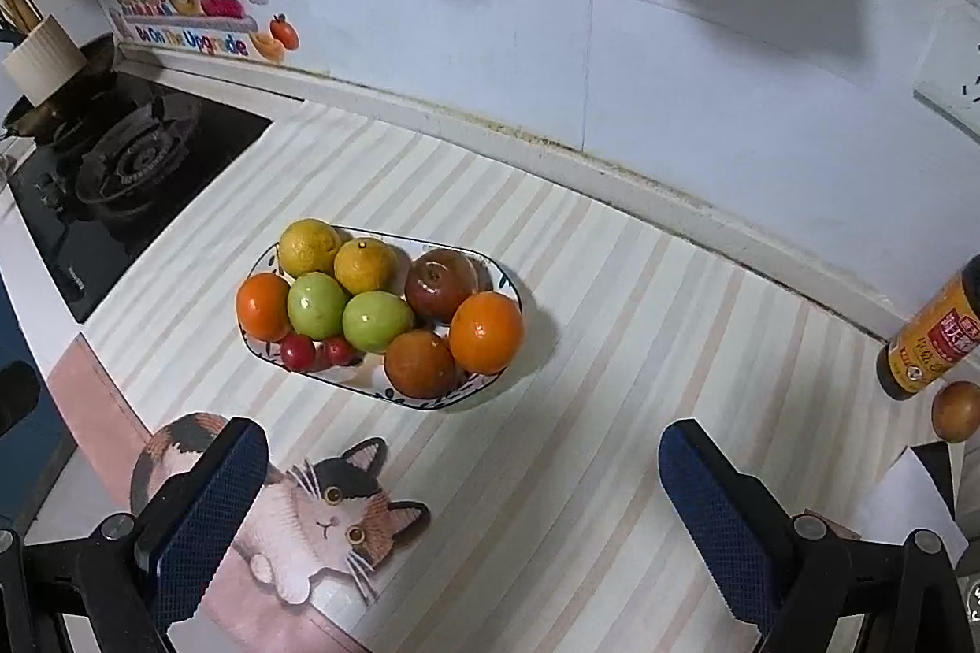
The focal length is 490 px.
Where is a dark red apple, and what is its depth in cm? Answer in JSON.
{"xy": [442, 284], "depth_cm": 39.8}
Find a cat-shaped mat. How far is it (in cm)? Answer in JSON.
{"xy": [316, 519], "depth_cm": 36.0}
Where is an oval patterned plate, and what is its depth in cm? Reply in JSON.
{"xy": [364, 374], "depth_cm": 41.5}
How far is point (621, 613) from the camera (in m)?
0.294
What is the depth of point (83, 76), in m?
0.666
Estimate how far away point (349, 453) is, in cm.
39.1
